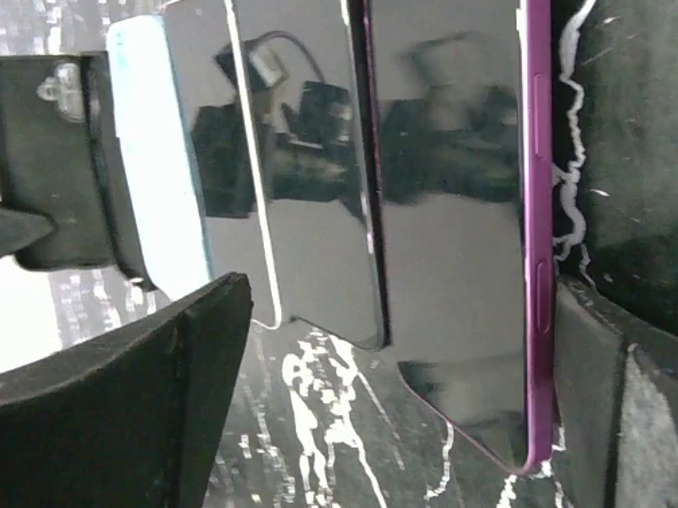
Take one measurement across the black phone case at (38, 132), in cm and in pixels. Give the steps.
Actual size: about 14.8 cm
Opposite edges: (26, 57), (62, 268)
Size in the image = sqrt((62 - 26)^2 + (268 - 57)^2) = 214 px
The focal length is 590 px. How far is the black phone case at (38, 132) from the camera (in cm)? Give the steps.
Depth = focal length * actual size / size in the image = 590 * 14.8 / 214 = 40.8 cm
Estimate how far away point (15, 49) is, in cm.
54.0
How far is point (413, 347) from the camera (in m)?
0.19
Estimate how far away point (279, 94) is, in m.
0.22
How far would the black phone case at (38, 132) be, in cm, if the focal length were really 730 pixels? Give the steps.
Depth = focal length * actual size / size in the image = 730 * 14.8 / 214 = 50.5 cm
